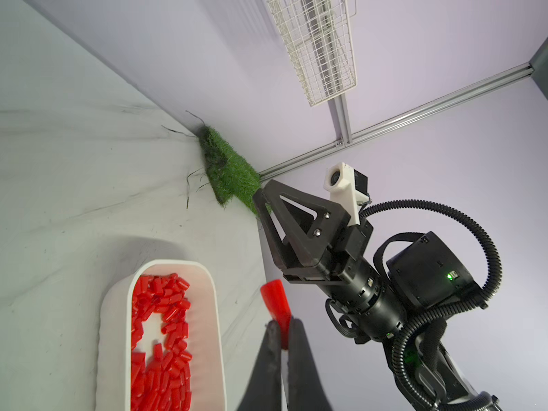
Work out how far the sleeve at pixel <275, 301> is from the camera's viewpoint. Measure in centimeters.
9.2 centimeters
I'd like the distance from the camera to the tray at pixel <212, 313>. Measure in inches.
15.9 inches
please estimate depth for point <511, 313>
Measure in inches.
22.3 inches
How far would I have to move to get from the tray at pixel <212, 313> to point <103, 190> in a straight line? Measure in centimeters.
24.7 centimeters
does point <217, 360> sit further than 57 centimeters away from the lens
no
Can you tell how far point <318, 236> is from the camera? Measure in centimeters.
21.4 centimeters
